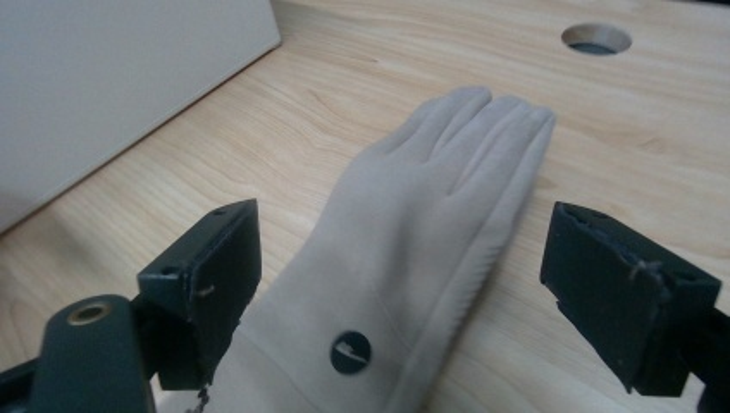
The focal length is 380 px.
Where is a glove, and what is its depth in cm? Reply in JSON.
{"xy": [422, 226], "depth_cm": 16.6}
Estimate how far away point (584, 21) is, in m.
0.315
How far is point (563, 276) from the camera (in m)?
0.088
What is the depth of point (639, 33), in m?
0.293
